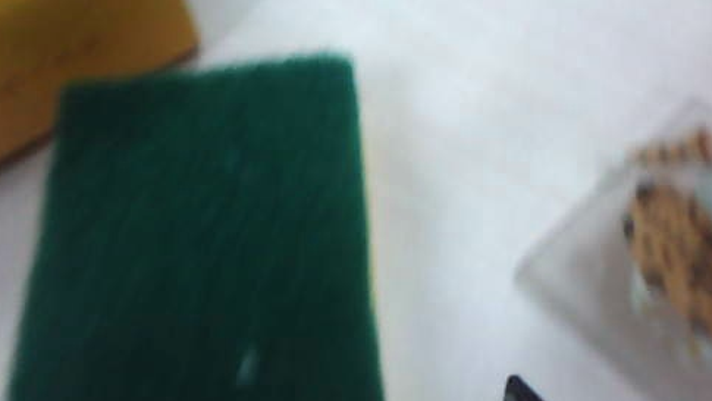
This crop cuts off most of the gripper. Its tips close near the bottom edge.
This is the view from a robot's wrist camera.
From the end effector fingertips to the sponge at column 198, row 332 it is 0.026 m.
